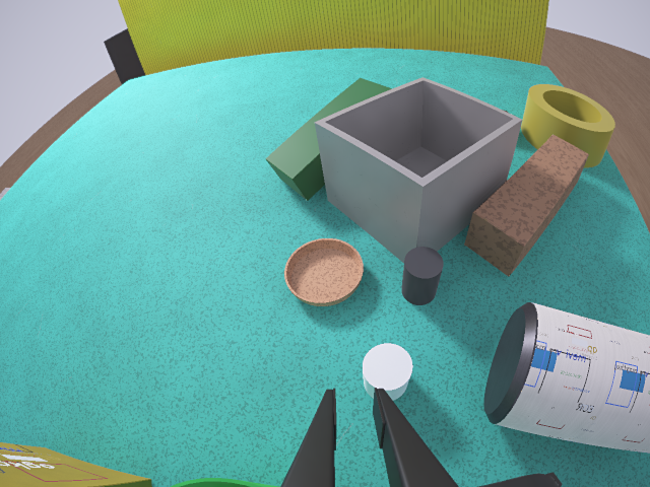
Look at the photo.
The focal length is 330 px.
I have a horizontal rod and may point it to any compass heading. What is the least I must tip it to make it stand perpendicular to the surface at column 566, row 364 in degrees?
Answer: 74
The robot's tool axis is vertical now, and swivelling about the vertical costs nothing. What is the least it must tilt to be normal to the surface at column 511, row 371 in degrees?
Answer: 90
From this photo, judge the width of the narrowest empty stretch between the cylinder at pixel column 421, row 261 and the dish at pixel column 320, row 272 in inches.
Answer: 1.1
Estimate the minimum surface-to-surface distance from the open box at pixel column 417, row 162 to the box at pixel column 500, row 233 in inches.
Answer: 0.3
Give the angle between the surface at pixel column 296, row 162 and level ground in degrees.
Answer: 17
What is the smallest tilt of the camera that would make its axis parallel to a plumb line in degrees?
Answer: 41
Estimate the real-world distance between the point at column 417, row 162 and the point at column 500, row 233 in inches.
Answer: 5.0
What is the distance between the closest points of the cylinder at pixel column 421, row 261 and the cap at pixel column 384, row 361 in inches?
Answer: 1.7
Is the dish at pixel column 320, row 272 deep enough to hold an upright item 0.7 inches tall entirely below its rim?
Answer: nope
